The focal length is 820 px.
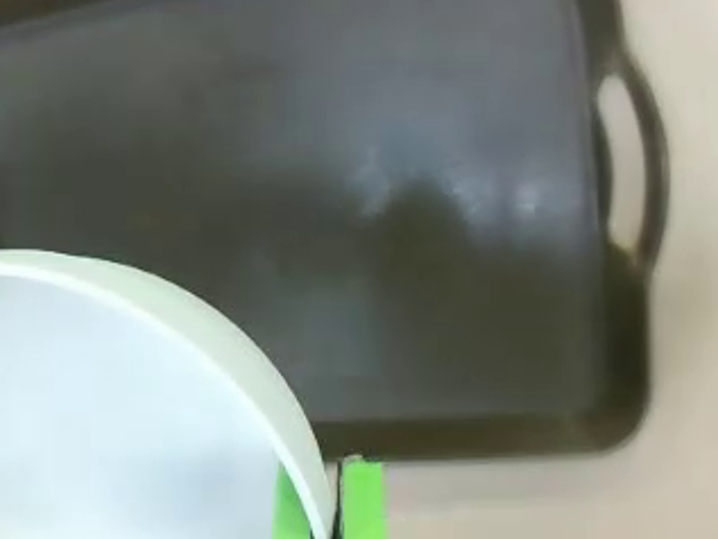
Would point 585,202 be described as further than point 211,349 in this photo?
Yes

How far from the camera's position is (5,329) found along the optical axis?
15.5cm

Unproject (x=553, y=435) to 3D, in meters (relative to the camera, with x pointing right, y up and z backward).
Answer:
(0.100, -0.085, -0.409)

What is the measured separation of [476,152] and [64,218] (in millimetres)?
238

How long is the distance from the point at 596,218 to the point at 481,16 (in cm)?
11.7

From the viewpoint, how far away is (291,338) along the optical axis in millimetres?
442

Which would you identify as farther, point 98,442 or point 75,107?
point 75,107

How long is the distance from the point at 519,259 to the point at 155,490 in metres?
0.28

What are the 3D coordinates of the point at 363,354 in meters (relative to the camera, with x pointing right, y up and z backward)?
(0.003, -0.045, -0.435)

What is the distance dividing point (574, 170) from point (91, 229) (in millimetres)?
269

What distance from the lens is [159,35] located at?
437mm

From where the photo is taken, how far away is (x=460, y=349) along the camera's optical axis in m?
0.42

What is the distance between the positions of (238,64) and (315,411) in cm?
19.2

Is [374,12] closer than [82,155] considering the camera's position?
Yes

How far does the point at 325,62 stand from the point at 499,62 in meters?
0.09

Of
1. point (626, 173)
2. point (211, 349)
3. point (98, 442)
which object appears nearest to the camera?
point (211, 349)

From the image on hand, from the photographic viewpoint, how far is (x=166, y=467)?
6.63 inches

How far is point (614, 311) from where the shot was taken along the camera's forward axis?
404 mm

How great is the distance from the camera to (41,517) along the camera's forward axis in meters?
0.17

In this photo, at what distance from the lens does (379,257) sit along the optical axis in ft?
1.40

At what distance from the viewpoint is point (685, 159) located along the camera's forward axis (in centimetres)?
39.5

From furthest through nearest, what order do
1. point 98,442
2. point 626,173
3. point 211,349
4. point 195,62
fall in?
1. point 195,62
2. point 626,173
3. point 98,442
4. point 211,349

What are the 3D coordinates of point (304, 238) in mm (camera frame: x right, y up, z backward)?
(-28, 16, -433)
